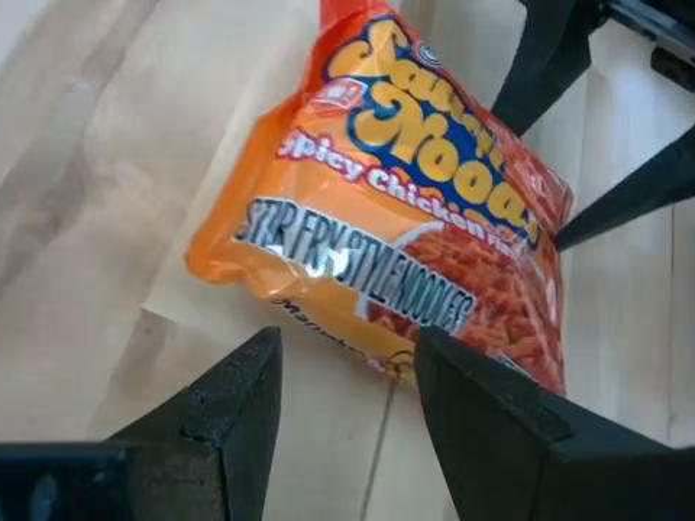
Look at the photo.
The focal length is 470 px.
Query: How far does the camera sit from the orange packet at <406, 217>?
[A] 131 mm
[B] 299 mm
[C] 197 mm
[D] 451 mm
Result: [A] 131 mm
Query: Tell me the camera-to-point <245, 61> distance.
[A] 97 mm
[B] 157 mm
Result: [B] 157 mm
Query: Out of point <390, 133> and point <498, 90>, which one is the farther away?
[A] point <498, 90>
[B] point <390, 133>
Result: [A] point <498, 90>
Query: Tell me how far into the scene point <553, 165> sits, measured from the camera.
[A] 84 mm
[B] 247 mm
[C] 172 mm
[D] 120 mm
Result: [B] 247 mm
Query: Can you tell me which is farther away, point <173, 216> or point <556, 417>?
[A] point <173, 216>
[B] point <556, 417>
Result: [A] point <173, 216>
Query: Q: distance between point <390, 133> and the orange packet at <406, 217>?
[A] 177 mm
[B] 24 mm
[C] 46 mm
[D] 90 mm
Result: [B] 24 mm
